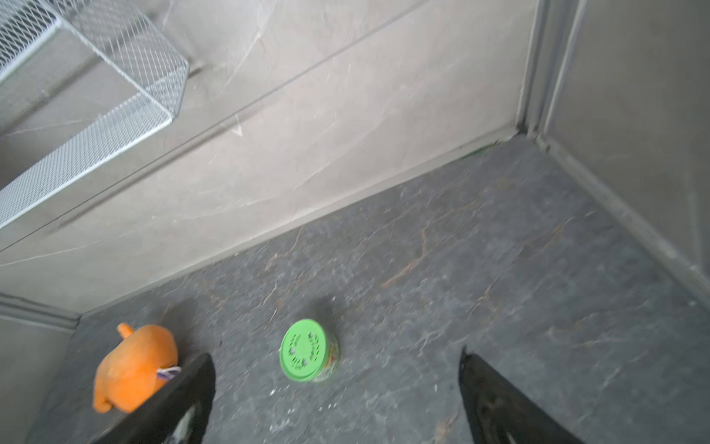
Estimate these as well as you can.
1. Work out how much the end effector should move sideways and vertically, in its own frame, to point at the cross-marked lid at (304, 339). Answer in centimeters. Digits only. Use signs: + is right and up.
-5.2, -19.2
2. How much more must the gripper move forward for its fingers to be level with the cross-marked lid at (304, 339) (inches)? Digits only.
6.7
